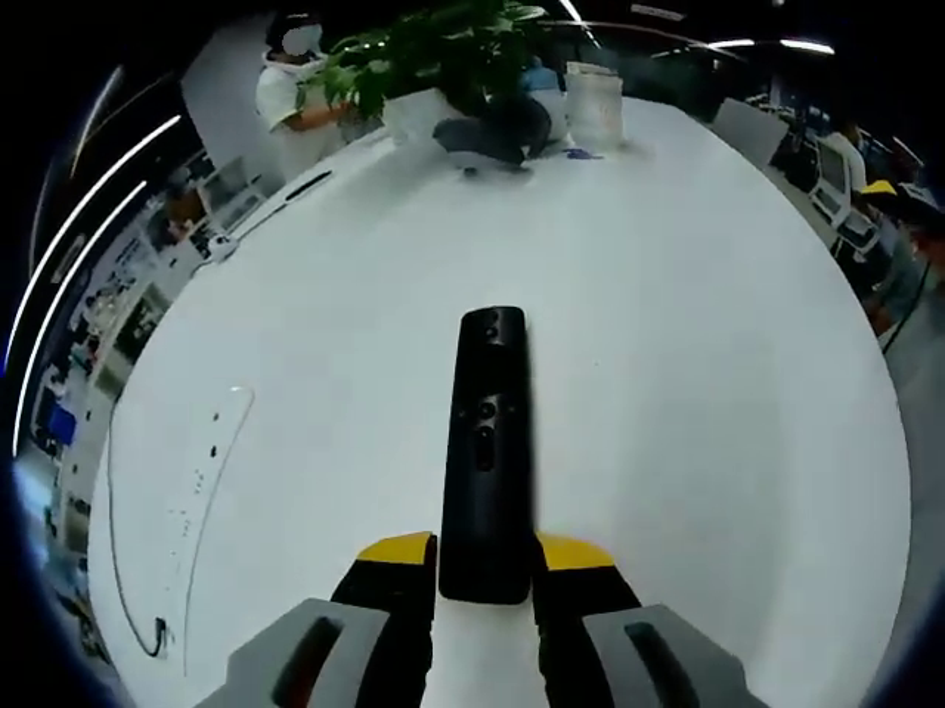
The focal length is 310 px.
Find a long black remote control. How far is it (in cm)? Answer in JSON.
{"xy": [488, 539], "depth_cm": 10.6}
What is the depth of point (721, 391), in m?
0.141
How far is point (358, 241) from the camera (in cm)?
28.6
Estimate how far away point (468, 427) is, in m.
0.142
